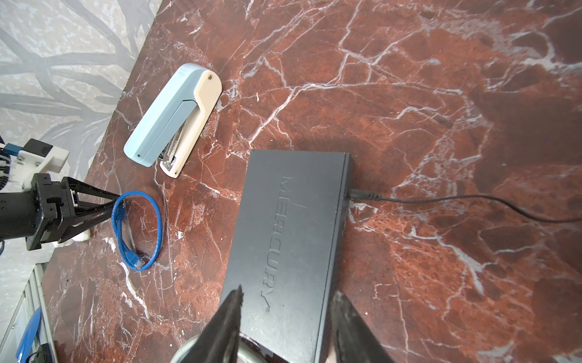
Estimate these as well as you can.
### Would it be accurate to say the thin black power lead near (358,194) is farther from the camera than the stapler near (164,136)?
no

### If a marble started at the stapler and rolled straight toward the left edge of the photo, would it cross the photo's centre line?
no

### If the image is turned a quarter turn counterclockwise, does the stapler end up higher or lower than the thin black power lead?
lower

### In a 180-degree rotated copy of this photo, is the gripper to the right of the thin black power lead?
yes

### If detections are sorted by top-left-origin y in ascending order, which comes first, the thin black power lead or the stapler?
the stapler

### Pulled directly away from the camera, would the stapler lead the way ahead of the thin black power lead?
yes

